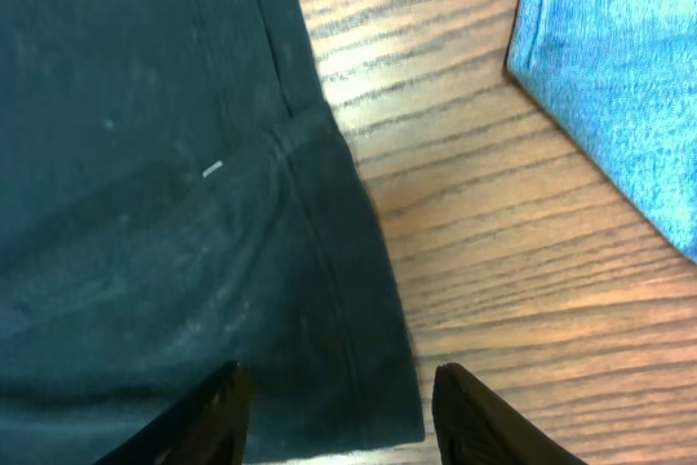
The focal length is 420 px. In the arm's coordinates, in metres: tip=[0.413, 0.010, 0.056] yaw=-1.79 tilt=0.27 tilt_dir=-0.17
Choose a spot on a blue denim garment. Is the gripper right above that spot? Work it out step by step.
Blue denim garment: at (636, 69)
Spot straight below the gripper: (342, 297)
Offset right in the image ≈ 0.091 m
Offset up in the image ≈ 0.080 m
Image right, in the arm's axes = (cos(yaw), sin(yaw)) = (cos(-1.79), sin(-1.79)) = (-0.217, -0.976)
Image up, in the arm's axes = (-sin(yaw), cos(yaw)) = (0.976, -0.217)
Move = offset right × image right + offset up × image up = 0.091 × (-0.217, -0.976) + 0.080 × (0.976, -0.217) = (0.058, -0.106) m
Target = tip + move = (0.413, 0.010) + (0.058, -0.106) = (0.471, -0.096) m
Length of the move = √(0.058² + (-0.106)²) = 0.121 m
Lined up (within 0.02 m)? 0.121 ≥ 0.02, so no
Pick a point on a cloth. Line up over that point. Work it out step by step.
Cloth: at (158, 249)
Spot straight below the gripper: (342, 297)
Offset right in the image ≈ -0.070 m
Offset up in the image ≈ 0.016 m
Image right, in the arm's axes = (cos(yaw), sin(yaw)) = (cos(-1.79), sin(-1.79)) = (-0.217, -0.976)
Image up, in the arm's axes = (-sin(yaw), cos(yaw)) = (0.976, -0.217)
Move = offset right × image right + offset up × image up = -0.070 × (-0.217, -0.976) + 0.016 × (0.976, -0.217) = (0.031, 0.065) m
Target = tip + move = (0.413, 0.010) + (0.031, 0.065) = (0.444, 0.075) m
Length of the move = √(0.031² + 0.065²) = 0.072 m
Lined up to begin with (within 0.02 m)? 0.072 ≥ 0.02, so no
